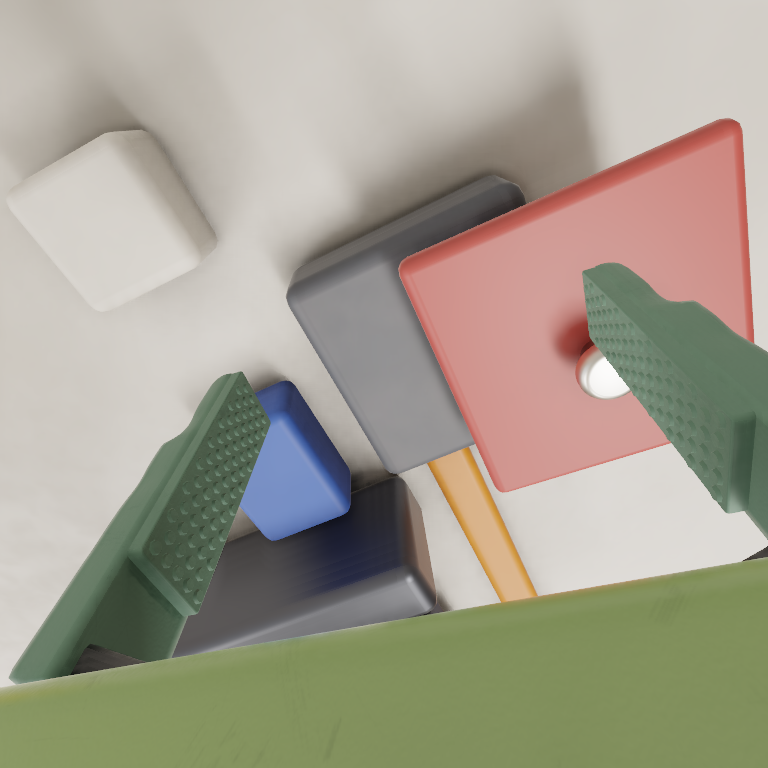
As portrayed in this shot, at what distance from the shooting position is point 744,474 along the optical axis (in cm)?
7.7

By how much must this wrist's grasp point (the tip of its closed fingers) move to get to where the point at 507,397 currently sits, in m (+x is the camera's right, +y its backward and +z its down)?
(0.054, -0.091, 0.016)

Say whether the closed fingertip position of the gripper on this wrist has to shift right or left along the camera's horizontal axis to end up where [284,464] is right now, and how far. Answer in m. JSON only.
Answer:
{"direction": "left", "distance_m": 0.074}

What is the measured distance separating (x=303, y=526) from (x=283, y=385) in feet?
0.340

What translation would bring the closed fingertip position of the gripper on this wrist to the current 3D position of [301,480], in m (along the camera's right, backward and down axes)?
(-0.064, -0.173, 0.074)

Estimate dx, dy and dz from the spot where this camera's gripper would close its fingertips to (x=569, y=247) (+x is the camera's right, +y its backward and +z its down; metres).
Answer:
(0.069, -0.051, -0.048)

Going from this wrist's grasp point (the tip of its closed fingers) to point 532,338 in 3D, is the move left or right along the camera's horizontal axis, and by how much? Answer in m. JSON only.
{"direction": "right", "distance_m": 0.061}

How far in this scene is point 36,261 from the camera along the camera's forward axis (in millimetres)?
282

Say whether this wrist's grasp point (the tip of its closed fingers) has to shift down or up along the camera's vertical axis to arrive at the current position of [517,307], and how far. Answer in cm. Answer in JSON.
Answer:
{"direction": "up", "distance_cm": 2.5}

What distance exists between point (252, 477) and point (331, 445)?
0.064 meters

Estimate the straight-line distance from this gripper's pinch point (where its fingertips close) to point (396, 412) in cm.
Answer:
15.3

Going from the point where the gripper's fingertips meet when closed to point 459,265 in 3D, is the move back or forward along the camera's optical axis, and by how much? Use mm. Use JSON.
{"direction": "forward", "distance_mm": 56}

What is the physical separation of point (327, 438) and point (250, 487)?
0.065m

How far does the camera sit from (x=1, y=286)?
0.288 metres

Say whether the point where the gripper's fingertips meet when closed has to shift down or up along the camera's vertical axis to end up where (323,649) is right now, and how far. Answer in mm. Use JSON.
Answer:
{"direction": "down", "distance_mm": 36}

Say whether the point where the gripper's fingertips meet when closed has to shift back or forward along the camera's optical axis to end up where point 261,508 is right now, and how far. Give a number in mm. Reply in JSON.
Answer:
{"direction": "forward", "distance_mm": 184}

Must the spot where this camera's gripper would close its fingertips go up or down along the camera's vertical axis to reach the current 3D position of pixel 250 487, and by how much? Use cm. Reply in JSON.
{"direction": "down", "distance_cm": 7.9}

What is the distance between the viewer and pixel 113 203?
8.95 inches

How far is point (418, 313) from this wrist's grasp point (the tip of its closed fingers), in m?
0.075

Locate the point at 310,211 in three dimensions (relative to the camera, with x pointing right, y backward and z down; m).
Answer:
(-0.043, -0.277, -0.101)
